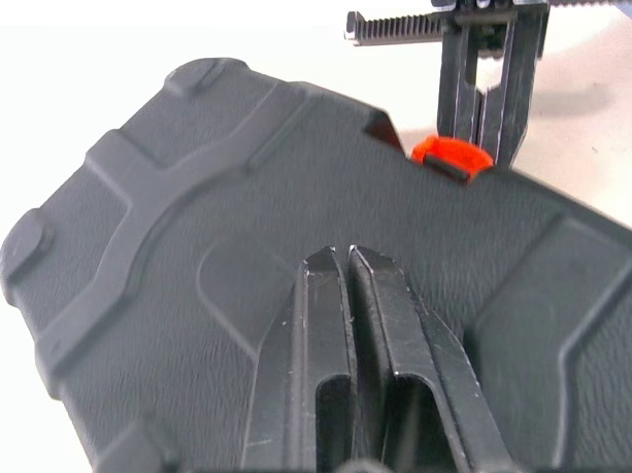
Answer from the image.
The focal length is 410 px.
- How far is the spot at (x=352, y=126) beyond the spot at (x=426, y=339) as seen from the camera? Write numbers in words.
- sixty-eight millimetres
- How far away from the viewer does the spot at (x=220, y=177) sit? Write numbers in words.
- one hundred forty millimetres
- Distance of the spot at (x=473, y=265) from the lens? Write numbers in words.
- one hundred one millimetres
